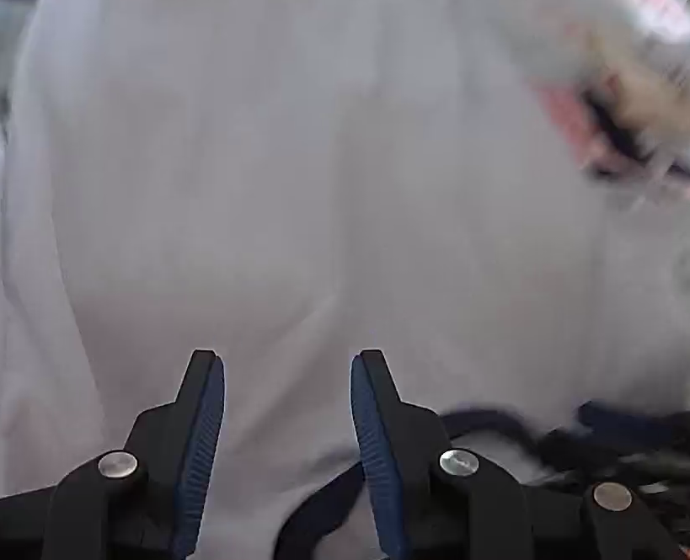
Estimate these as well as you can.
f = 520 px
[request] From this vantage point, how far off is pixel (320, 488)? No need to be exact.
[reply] The depth is 17 cm.
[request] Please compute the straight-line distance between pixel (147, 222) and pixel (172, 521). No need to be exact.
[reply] Estimated: 13 cm.
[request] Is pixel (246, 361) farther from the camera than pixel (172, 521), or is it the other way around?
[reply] Pixel (246, 361) is the more distant one.
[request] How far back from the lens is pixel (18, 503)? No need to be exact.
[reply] That's 7 cm.
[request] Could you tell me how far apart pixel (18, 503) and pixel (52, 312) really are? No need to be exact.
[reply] roughly 9 cm
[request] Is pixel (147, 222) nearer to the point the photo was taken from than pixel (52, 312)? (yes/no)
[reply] No.
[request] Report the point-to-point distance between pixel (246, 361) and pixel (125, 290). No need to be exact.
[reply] ~5 cm
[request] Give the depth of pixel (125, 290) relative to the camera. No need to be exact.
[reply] I'd estimate 16 cm.
